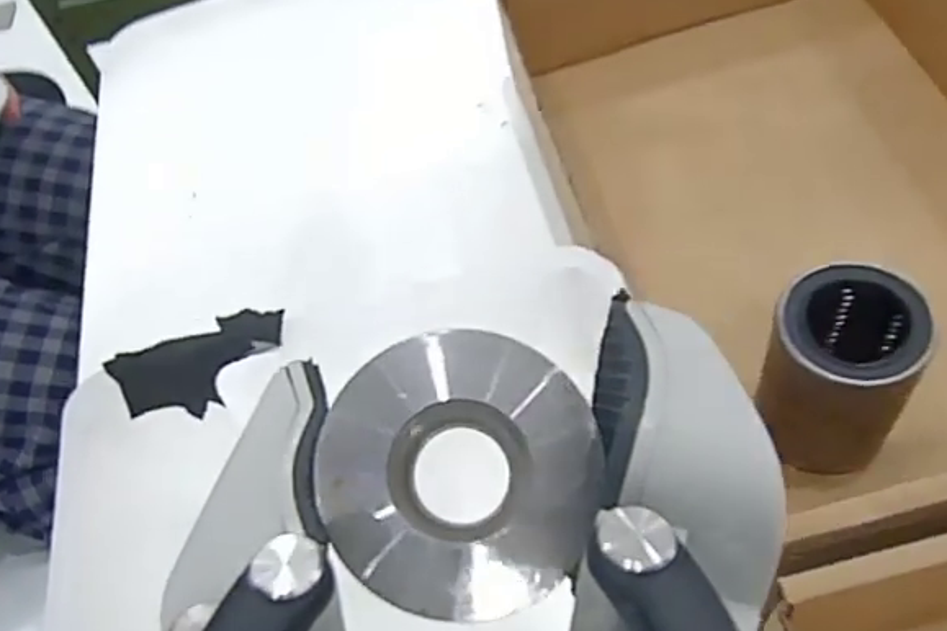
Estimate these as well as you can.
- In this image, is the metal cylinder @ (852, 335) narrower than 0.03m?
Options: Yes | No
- No
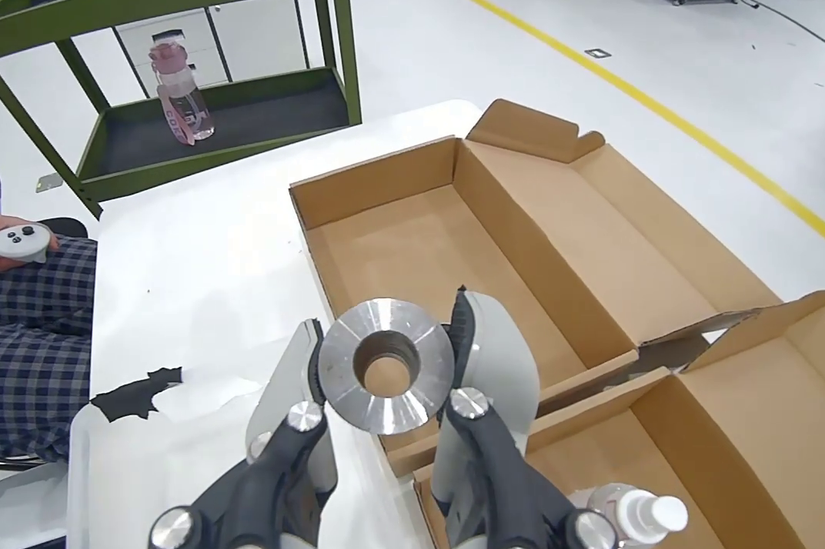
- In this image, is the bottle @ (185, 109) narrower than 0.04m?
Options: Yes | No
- No
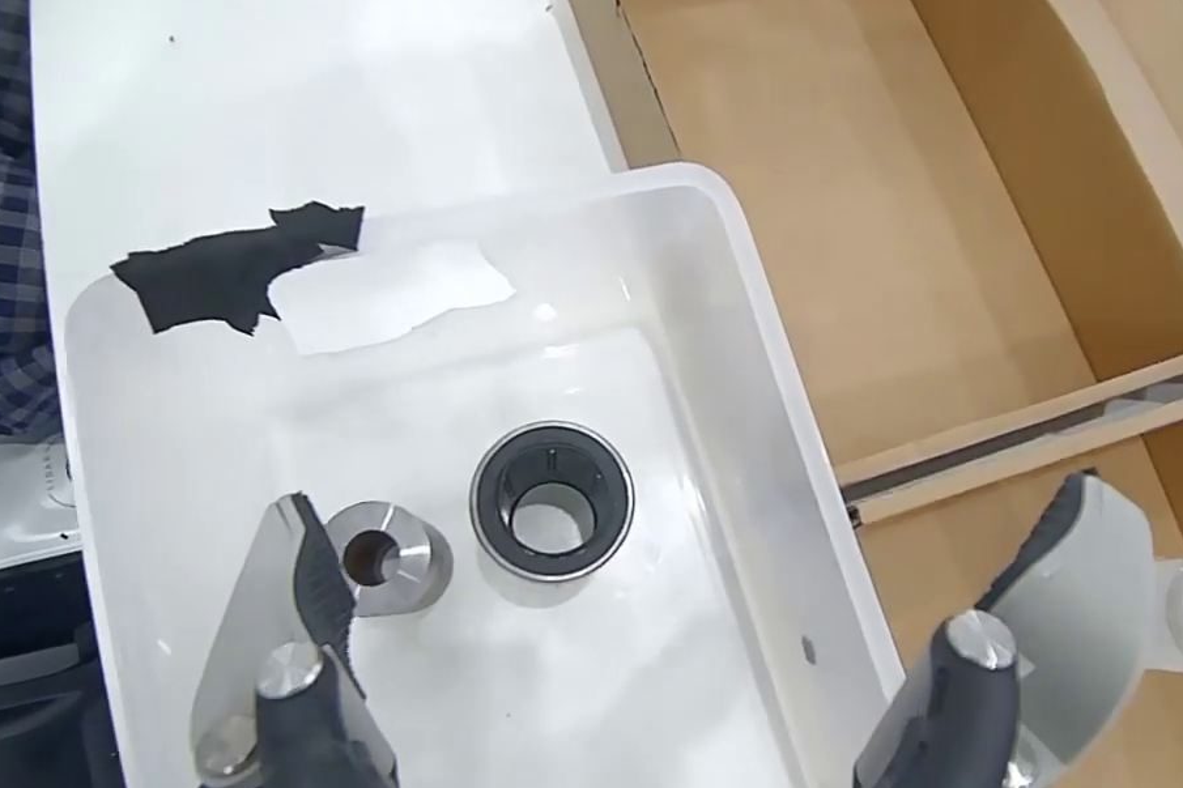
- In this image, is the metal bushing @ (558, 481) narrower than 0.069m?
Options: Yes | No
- Yes
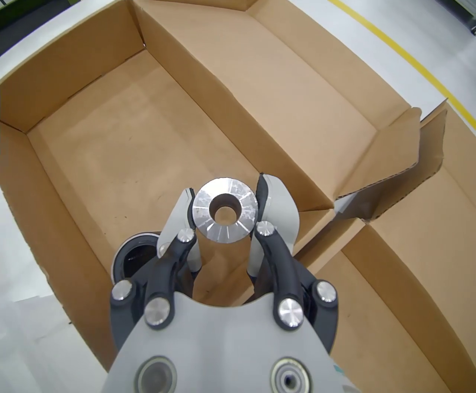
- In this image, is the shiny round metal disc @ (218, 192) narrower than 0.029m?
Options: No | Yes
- No
